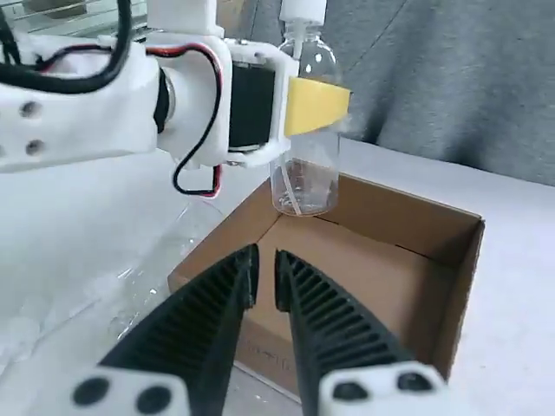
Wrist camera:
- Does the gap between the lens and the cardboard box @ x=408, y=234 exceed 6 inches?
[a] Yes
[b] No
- a
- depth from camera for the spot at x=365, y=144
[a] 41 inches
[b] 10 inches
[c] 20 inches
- c
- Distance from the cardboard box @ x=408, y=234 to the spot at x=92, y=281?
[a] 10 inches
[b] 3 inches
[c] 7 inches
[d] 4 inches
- a
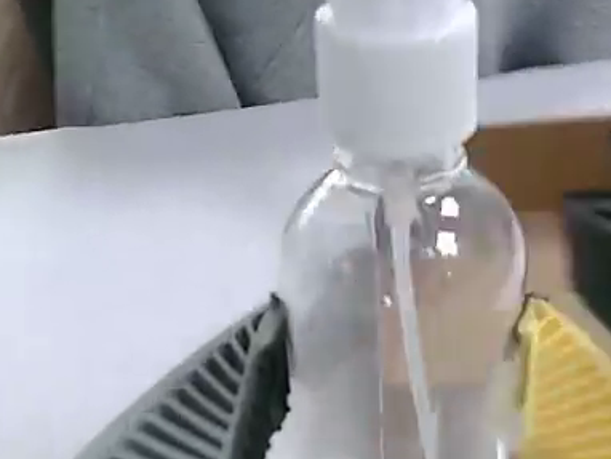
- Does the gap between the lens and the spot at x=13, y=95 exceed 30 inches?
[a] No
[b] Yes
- b
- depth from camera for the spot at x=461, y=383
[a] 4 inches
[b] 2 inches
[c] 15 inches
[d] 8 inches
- a
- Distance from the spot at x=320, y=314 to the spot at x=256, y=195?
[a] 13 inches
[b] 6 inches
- a
